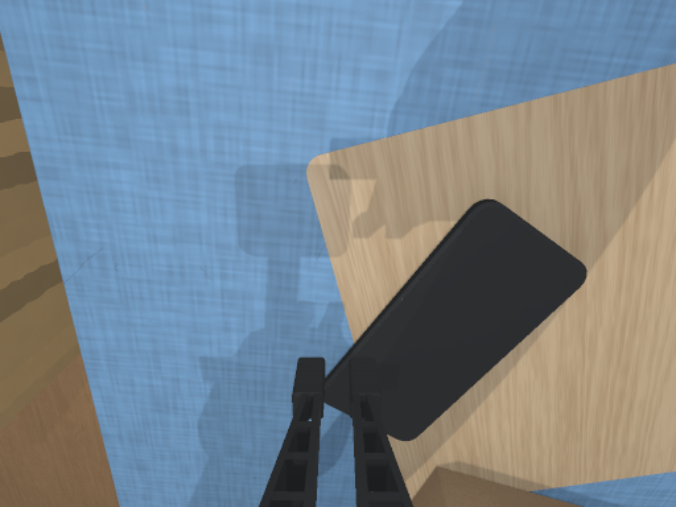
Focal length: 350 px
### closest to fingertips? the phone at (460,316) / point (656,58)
I'd say the phone at (460,316).

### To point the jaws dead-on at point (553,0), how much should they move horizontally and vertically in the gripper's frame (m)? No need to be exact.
Move the gripper 0.09 metres right and 0.12 metres up.

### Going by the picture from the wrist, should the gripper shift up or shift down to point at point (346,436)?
That's a move down.

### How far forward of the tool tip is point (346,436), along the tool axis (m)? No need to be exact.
0.09 metres.

